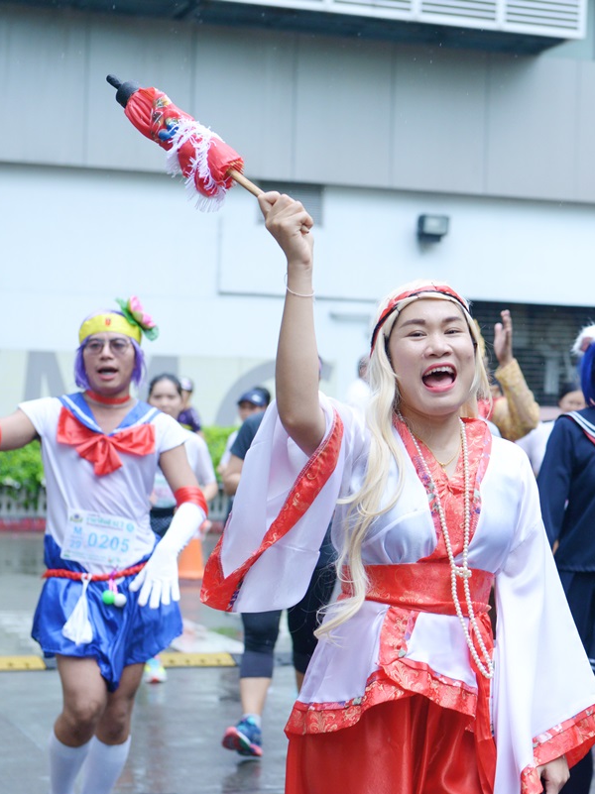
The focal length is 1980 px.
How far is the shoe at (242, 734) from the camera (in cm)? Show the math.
Edge pixels: (221, 742), (262, 742)
Actual size across the line of sight ≈ 15.8 cm
Size in the image = 262 - 221 = 41 px
Distance from the camera = focal length × actual size / size in the image = 1980 × 15.8 / 41 = 763.0 cm
